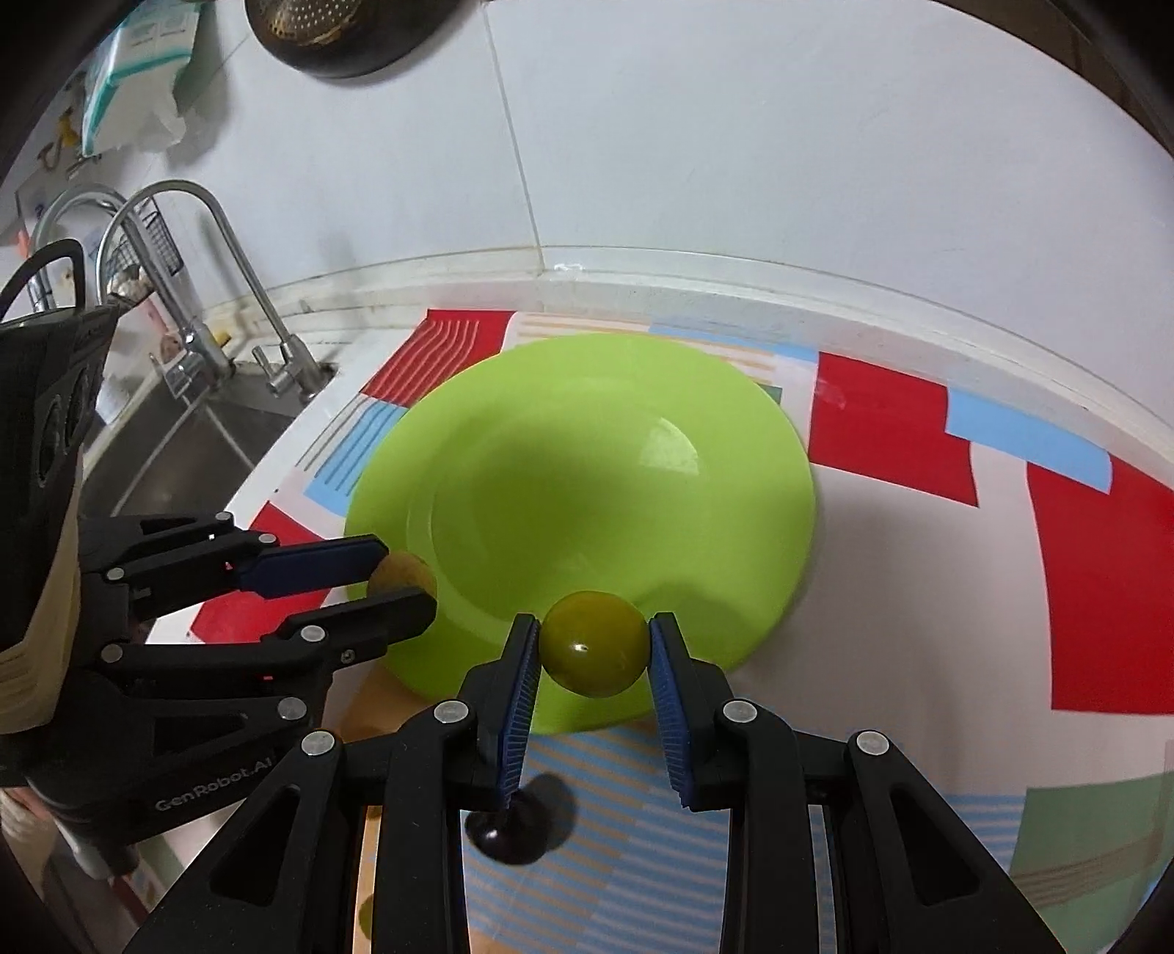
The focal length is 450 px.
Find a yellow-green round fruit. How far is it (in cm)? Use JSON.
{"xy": [595, 644], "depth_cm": 10.2}
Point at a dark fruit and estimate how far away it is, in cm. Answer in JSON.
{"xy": [514, 826], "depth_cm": 11.2}
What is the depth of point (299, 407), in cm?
34.3
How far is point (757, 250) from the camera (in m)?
0.21
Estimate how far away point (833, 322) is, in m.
0.21
